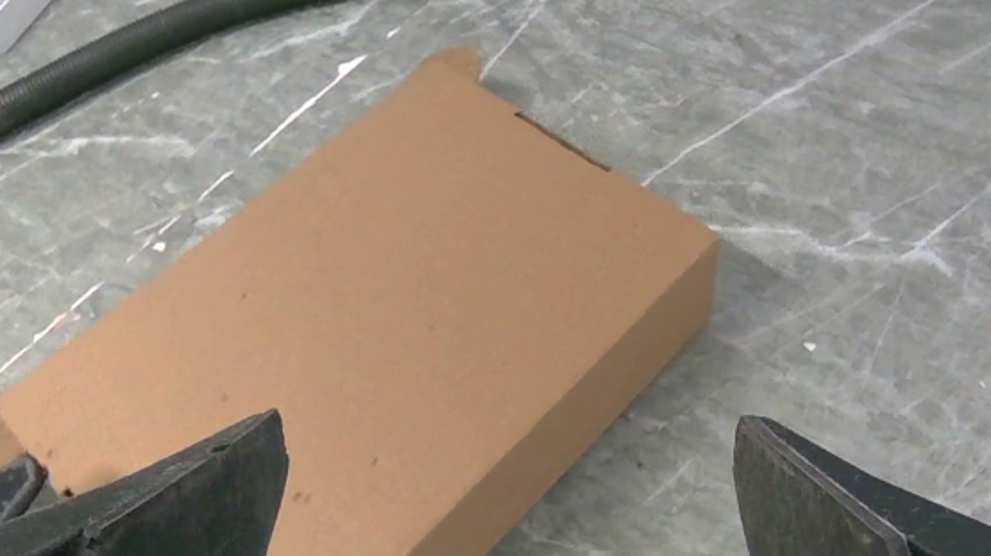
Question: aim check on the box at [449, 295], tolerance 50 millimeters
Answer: No.

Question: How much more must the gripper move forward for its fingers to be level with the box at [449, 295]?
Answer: 14.5 centimeters.

